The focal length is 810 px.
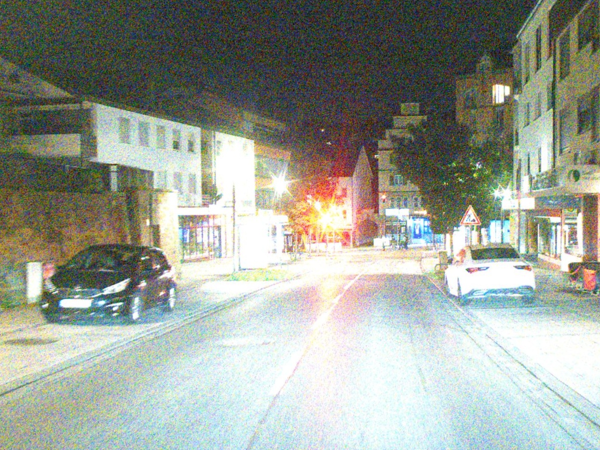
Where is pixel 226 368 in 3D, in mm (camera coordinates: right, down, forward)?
(-917, 1703, 10183)

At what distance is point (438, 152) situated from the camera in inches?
1320

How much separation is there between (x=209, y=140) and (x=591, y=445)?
60253 mm

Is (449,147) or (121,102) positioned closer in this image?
(449,147)

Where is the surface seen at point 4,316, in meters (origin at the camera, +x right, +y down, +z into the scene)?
(-6.14, 1.84, 17.46)

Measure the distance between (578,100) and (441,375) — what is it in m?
22.6

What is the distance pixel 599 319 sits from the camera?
15381 mm

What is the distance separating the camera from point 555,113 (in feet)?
112

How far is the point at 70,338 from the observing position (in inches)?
551

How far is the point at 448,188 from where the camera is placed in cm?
3348

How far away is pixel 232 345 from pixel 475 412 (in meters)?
5.81

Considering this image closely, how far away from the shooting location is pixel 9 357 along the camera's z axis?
1169 centimetres

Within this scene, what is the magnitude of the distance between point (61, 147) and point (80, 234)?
24389 millimetres

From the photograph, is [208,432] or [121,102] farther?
[121,102]

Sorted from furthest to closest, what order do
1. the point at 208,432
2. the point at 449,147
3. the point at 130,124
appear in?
the point at 130,124
the point at 449,147
the point at 208,432

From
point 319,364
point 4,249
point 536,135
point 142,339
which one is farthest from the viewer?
point 536,135

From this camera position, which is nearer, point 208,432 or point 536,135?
point 208,432

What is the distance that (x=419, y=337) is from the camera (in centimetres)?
1364

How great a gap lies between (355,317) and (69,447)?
11108mm

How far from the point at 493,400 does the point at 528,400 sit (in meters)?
0.38

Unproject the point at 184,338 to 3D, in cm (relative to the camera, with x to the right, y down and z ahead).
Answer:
(-197, 186, 1406)

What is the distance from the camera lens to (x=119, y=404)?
8.11 m

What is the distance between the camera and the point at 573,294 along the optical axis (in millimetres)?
22270
